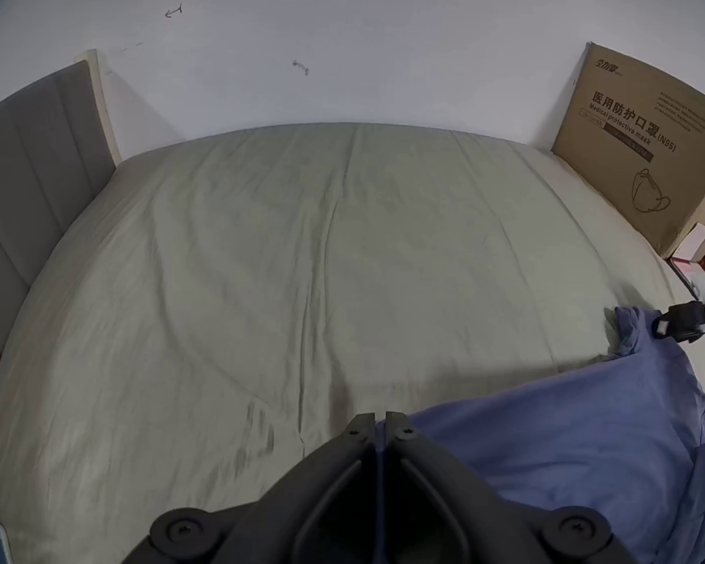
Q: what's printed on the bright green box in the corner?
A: the box is actually brown cardboard, and it's printed with chinese text, 'medical protective mask (n95)' and a mask drawing.
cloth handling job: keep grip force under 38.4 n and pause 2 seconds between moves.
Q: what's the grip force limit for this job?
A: 38.4 n
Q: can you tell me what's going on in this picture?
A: a dark gripper is over a bed with a pale wrinkled sheet, with blue fabric stretching toward another dark gripper-like part at the right and a cardboard box near the wall.
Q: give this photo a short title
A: gripper with fabric on a bed
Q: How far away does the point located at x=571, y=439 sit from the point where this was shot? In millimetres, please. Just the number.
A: 149
